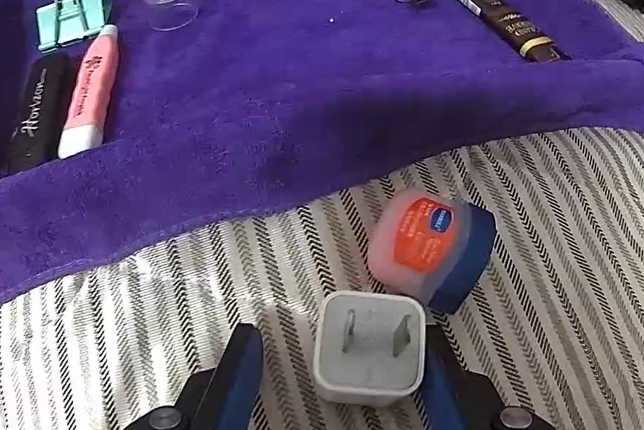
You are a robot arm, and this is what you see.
Prompt: For the orange label at <432, 248> to end up at the pink pen at <89, 93>, does it shift right or left?
Response: left

Prompt: Quick one: the white plug adapter at <370, 357> narrower than 6 centimeters? (yes/no)
Response: yes

Prompt: Look at the mint binder clip at <72, 15>. Is the white plug adapter at <370, 357> farther from the camera than that, or closer?
Response: closer

Prompt: Horizontal direction for moving the white plug adapter at <370, 357> to the black pen at <39, 114>? (left/right)
Response: left

Prompt: quick one: in the image, would the white plug adapter at <370, 357> go down or up to get to the orange label at <432, 248>?
Response: up

Prompt: Which way must the orange label at <432, 248> move to reach the mint binder clip at <72, 15>, left or right?
Response: left

Prompt: Given the dark brown tube at <510, 22>, is the white plug adapter at <370, 357> left or right of it in the image?
Response: left

